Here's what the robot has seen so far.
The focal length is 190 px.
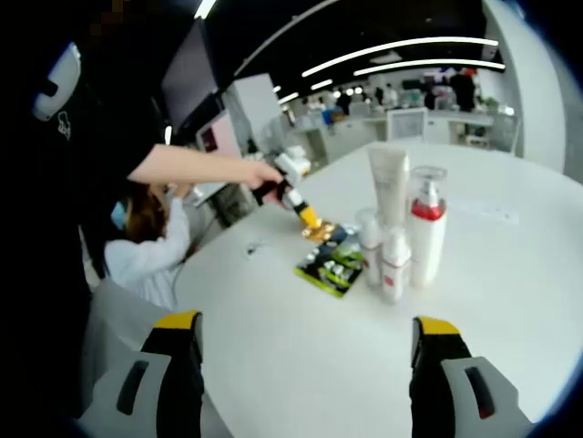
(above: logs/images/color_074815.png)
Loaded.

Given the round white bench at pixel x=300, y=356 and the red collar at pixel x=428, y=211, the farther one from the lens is the round white bench.
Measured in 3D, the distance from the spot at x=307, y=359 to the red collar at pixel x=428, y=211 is 228 millimetres.
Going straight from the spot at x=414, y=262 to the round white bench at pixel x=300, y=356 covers 189 millimetres.
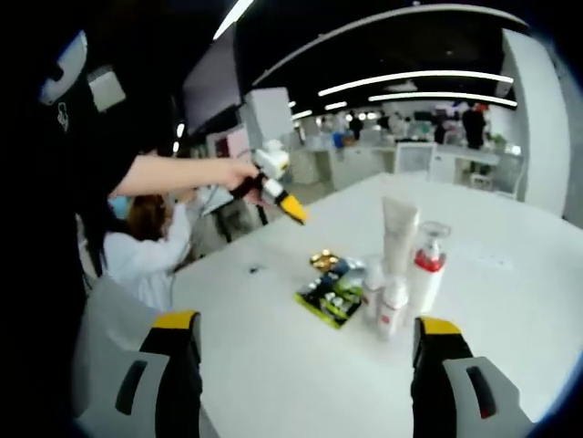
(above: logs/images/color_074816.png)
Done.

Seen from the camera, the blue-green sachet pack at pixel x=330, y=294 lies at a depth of 347 millimetres.
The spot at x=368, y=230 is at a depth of 538 millimetres.
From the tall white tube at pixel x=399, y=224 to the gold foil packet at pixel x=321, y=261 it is 252 millimetres.
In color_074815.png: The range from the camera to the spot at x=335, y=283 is 297 millimetres.
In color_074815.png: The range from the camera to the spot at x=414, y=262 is 217 millimetres.
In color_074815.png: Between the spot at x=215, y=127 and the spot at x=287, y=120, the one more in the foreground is the spot at x=215, y=127.
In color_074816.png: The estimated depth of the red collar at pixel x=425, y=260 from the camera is 197 millimetres.
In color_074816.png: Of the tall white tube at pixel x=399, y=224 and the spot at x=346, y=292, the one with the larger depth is the spot at x=346, y=292.
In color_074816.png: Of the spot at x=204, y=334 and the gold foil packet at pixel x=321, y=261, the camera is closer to the spot at x=204, y=334.
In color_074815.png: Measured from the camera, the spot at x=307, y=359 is 206 millimetres away.
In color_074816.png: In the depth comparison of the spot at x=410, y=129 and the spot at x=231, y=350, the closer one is the spot at x=231, y=350.
